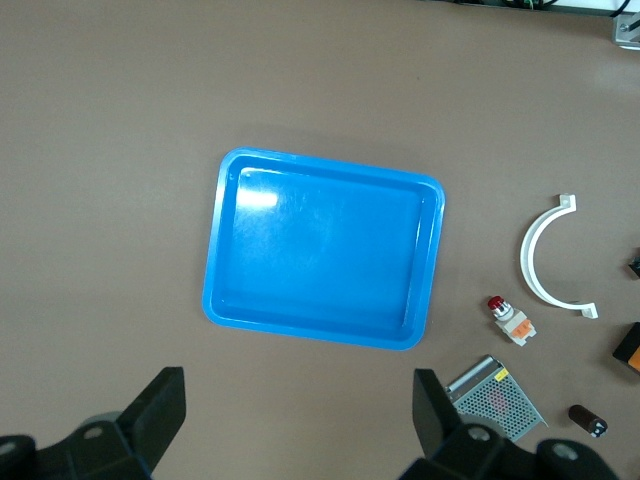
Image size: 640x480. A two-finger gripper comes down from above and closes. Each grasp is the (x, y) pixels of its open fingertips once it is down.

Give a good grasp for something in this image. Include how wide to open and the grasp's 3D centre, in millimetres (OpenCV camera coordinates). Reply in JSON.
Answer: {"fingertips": [[508, 270], [539, 260]], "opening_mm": 54, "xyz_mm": [317, 34, 608]}

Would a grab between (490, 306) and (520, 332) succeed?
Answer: No

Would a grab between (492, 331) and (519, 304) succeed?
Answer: Yes

